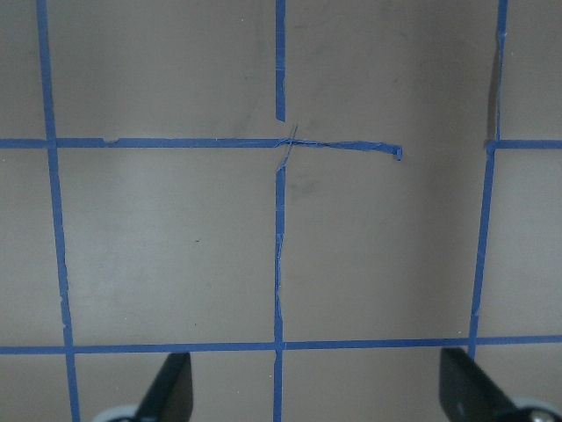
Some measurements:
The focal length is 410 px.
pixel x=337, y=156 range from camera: 45.6 centimeters.
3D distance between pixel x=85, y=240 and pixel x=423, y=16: 44.4 centimeters.
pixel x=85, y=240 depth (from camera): 45.9 centimeters.
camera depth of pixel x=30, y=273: 46.3 centimeters.
